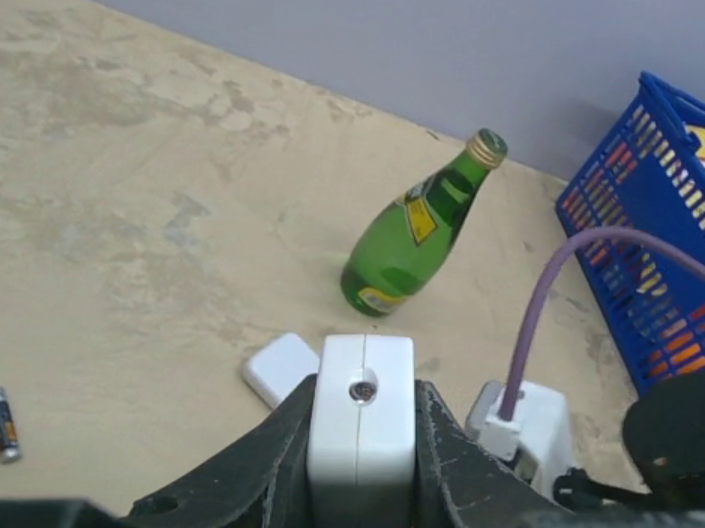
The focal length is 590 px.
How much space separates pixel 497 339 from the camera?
57.7 cm

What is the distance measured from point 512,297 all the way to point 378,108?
0.970 ft

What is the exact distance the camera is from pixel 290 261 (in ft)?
1.674

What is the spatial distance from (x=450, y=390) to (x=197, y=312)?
22.3 cm

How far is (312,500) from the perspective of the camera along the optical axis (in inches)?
4.08

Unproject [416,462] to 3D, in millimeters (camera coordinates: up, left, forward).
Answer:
(-35, -11, 102)

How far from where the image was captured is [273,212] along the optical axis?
0.540m

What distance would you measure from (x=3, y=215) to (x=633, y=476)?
581 millimetres

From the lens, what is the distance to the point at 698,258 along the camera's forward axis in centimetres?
58.5

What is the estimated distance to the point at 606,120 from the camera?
815 mm

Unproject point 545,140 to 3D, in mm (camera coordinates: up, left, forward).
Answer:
(177, -277, 827)

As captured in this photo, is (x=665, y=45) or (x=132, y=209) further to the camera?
(x=665, y=45)

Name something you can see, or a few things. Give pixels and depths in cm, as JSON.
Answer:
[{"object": "green bottle", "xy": [416, 230], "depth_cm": 44.3}, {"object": "loose battery", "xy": [3, 422], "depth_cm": 32.3}, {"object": "white remote control", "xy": [360, 485], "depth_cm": 10.1}, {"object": "blue basket", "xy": [671, 215], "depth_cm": 62.7}]

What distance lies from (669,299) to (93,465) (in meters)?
0.574

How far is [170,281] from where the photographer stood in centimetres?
44.1

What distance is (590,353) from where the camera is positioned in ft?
2.096

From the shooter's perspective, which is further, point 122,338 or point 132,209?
point 132,209

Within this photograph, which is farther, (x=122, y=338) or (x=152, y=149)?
(x=152, y=149)
